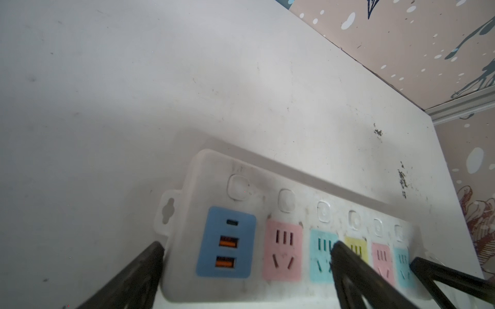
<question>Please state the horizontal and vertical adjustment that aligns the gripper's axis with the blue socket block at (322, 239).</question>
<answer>6.2cm right, 3.4cm down</answer>
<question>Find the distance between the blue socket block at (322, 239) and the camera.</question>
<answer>13.9cm</answer>
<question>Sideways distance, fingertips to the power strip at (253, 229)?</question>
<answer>0.5cm right</answer>
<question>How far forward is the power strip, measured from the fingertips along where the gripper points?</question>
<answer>1.5cm</answer>
